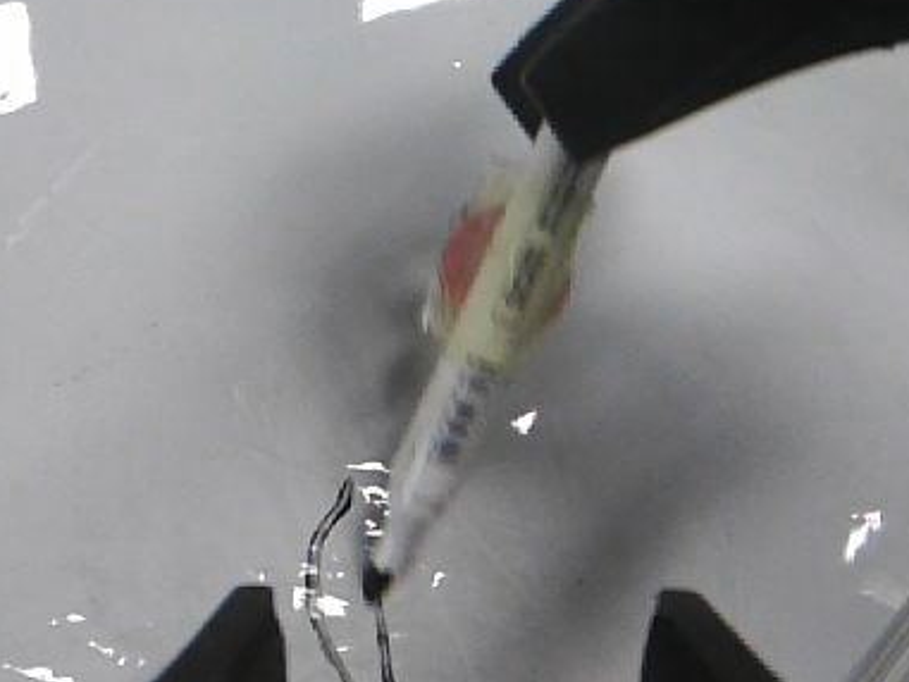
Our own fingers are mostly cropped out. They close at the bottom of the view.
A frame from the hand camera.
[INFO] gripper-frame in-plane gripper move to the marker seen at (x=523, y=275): 1.3 cm to the right, 0.3 cm up
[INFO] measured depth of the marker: 22.6 cm
